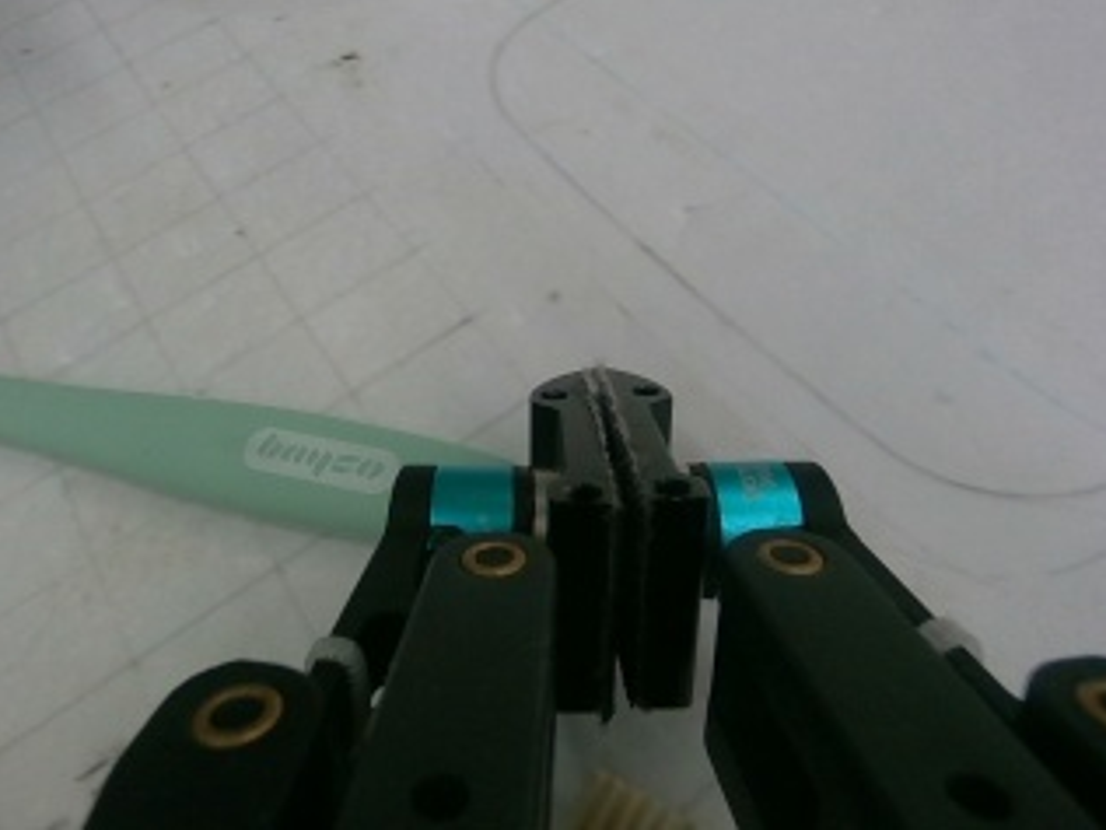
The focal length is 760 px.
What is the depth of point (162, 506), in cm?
12.0
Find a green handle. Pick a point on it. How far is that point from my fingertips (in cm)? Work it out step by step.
Where the fingertips would meet: at (575, 452), depth ≈ 11.2 cm
Green handle: at (288, 467), depth ≈ 11.3 cm
Ahead = object depth − fingertip depth = 11.3 − 11.2 = 0.1 cm
Right of the fingertips ≈ -4.2 cm
Down from the fingertips ≈ 0.2 cm
Total distance = √(ahead² + right² + down²) = √(0.1² + (-4.2)² + 0.2²) = 4.2 cm
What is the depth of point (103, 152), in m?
0.166
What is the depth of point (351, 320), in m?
0.133
